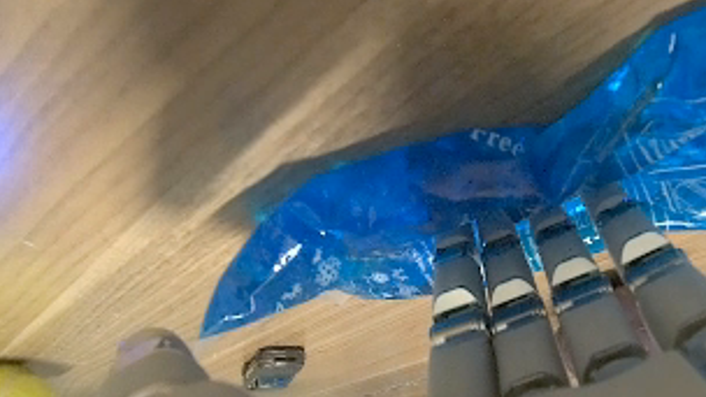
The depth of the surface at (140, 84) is 135 millimetres.
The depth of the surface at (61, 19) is 123 millimetres.
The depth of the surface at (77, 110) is 144 millimetres.
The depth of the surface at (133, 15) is 119 millimetres.
